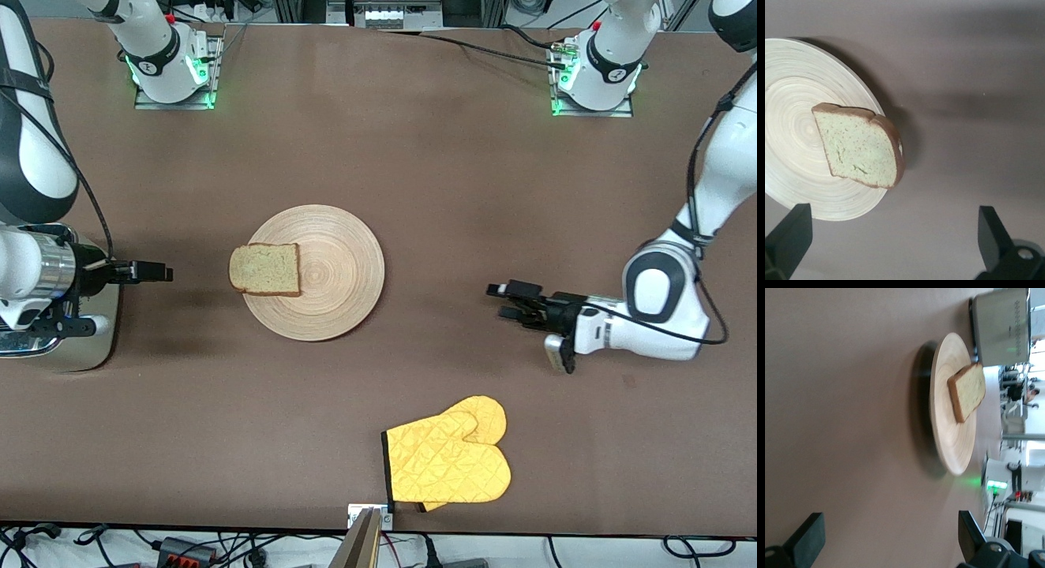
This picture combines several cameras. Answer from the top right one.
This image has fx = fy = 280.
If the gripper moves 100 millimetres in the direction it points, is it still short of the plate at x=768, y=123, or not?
Yes.
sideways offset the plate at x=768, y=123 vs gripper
About 232 millimetres left.
